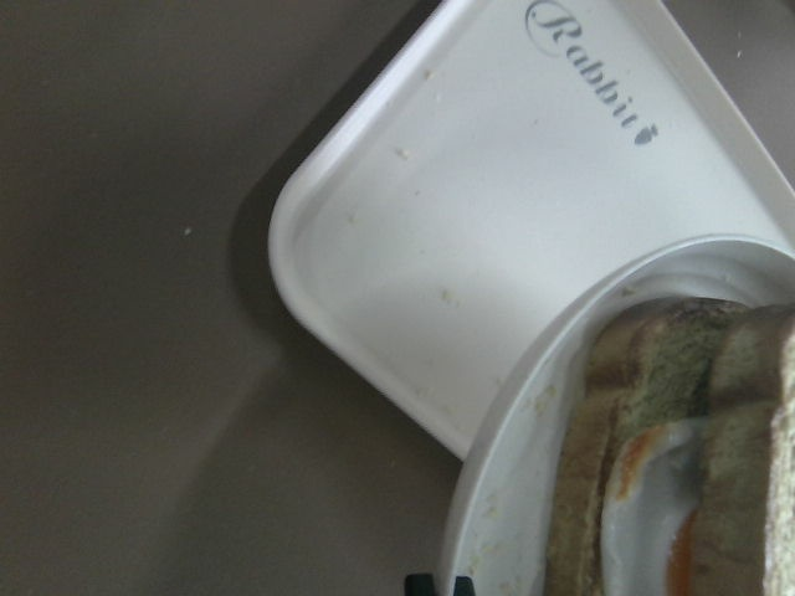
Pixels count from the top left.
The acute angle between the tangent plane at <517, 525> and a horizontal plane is 5 deg.
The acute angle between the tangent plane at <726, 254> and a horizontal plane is 42 deg.
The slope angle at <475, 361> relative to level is 1 deg.
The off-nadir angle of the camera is 26 deg.
